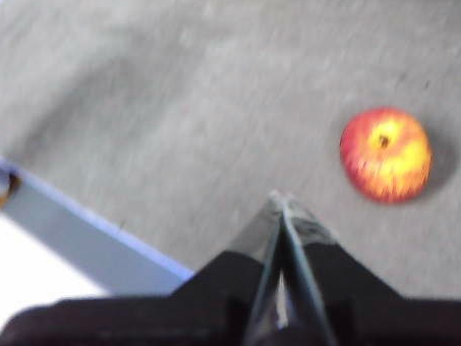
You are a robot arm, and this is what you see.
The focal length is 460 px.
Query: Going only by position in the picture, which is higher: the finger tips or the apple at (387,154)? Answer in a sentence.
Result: The apple at (387,154) is higher in the picture.
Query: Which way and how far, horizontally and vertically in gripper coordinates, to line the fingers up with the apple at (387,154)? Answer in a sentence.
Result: It's 7.7 centimeters right and 7.4 centimeters down in the gripper's frame.
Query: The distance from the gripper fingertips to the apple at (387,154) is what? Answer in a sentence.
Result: The apple at (387,154) is 21.8 centimeters away.
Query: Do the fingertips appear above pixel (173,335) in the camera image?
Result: Yes.
